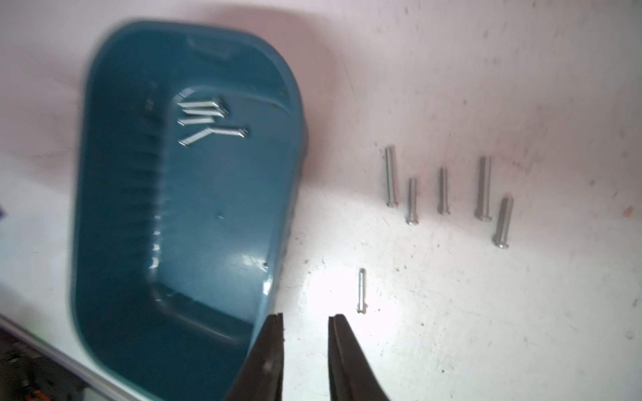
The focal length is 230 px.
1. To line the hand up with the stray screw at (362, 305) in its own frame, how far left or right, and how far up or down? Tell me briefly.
The gripper should go 4 cm right and 7 cm down.
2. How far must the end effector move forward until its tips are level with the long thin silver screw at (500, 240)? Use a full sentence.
In the gripper's forward direction, the gap from the tips to the long thin silver screw at (500, 240) measures 7 cm.
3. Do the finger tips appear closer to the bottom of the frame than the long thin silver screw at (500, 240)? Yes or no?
Yes.
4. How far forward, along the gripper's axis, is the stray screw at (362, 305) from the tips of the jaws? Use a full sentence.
The forward distance from the fingertips along the gripper's axis to the stray screw at (362, 305) is 7 cm.
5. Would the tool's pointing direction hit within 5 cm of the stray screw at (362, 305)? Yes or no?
no
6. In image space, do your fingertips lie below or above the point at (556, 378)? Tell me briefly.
In the image, the fingertips are above the point at (556, 378).
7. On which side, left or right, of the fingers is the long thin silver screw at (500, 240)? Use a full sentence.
To line up with the long thin silver screw at (500, 240), the gripper must shift right.
